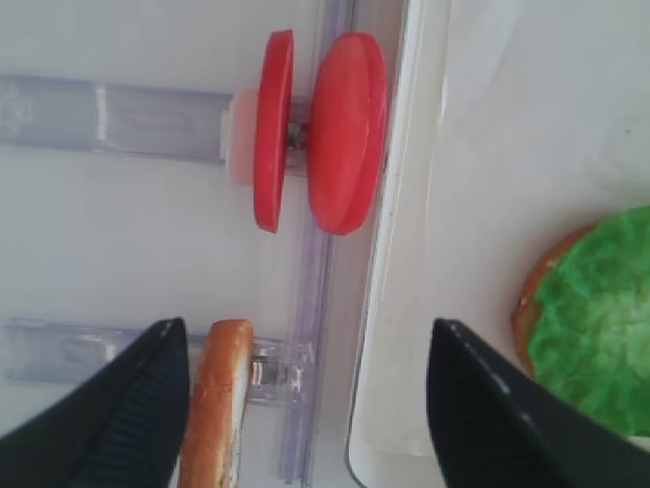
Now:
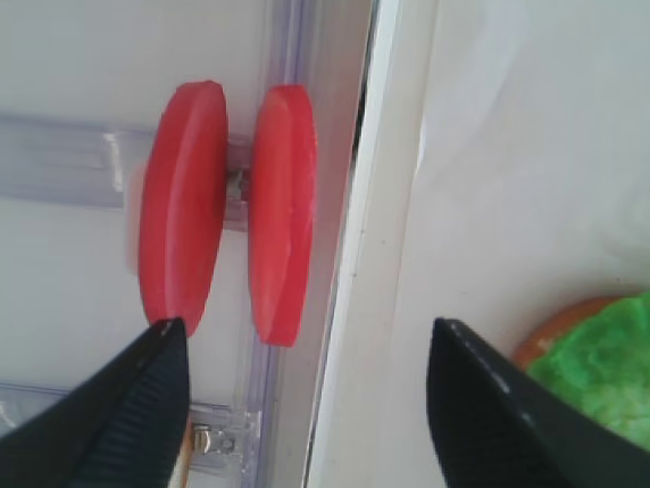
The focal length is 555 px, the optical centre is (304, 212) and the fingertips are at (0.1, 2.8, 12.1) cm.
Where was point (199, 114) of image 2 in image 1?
[289, 54]
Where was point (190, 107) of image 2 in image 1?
[286, 47]
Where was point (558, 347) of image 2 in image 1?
[563, 260]
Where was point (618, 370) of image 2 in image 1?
[614, 280]
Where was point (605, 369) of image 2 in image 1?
[603, 279]
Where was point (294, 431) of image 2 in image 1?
[340, 360]
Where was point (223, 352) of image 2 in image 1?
[279, 289]
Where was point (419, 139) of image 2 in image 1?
[442, 95]
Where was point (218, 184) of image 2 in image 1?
[287, 127]
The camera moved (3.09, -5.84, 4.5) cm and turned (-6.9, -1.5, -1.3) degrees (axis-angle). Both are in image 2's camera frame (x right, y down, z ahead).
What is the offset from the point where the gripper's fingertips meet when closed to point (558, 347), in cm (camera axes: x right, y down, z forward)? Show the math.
In image 1: (563, 260)
Lens distortion: small
With the camera's turn undone = (563, 260) rotated by (6.9, 1.5, 1.3) degrees = (579, 199)
Parallax in y = 199 - 347 = -148 px
Pixels from centre = 199 - 212 = -13 px
Depth = (focal length * move down - pixels from centre * move ahead) / parallax = (555 * (-5.84) - (-13) * 4.5) / (-148) = (-3241.2 - (-58.5)) / (-148) = -3182.7 / (-148) = 21.5 cm
Right of the camera = (x - centre x) * depth / focal length = (558 - 304) * 21.5 / 555 = 9.8 cm
Down from the camera = (y - centre y) * depth / focal length = (347 - 212) * 21.5 / 555 = 5.2 cm
Offset = (right, down, depth) - fingertips = (9.8, 5.2, 21.5) - (0.1, 2.8, 12.1) = (9.7, 2.4, 9.4) cm
Between the fingers? no
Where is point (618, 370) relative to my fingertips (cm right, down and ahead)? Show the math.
In image 1: (614, 280)
Lens distortion: small
With the camera's turn undone = (614, 280) rotated by (6.9, 1.5, 1.3) degrees = (630, 221)
Parallax in y = 221 - 370 = -149 px
Pixels from centre = 221 - 212 = 9 px
Depth = (focal length * move down - pixels from centre * move ahead) / parallax = (555 * (-5.84) - 9 * 4.5) / (-149) = (-3241.2 - 40.5) / (-149) = -3281.7 / (-149) = 22.0 cm
Right of the camera ≈ 12.3 cm
Down from the camera ≈ 6.2 cm
Offset = (right, down, depth) - fingertips = (12.3, 6.2, 22.0) - (0.1, 2.8, 12.1) = (12.2, 3.4, 9.9) cm
Between the fingers? no
